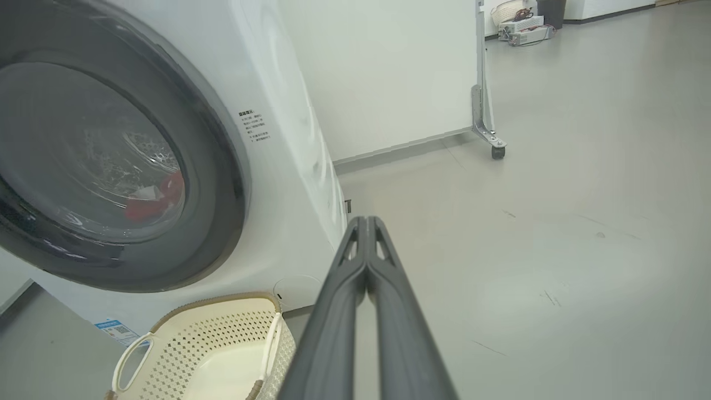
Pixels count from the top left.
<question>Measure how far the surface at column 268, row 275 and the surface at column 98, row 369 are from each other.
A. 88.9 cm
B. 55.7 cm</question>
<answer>B</answer>
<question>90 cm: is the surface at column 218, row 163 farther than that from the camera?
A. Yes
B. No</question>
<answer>B</answer>
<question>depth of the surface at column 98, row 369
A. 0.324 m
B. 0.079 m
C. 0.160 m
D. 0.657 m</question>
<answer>D</answer>
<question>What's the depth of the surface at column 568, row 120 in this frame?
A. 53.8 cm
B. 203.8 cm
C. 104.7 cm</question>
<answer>C</answer>
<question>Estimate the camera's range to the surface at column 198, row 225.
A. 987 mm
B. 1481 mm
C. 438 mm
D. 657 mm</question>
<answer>C</answer>
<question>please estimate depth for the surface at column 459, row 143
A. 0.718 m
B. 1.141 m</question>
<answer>B</answer>
